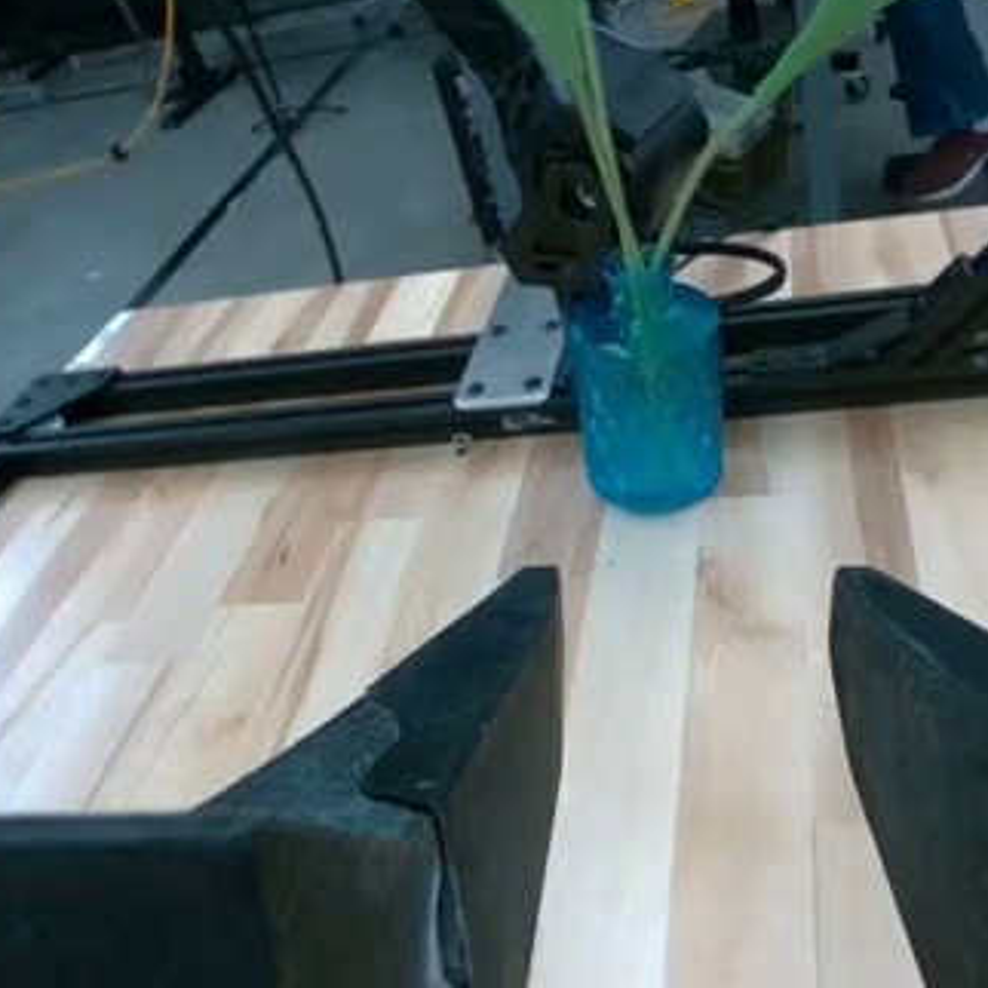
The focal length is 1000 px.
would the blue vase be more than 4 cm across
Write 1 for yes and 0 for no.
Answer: 1
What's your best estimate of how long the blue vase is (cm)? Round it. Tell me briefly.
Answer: Best guess, 10 cm.
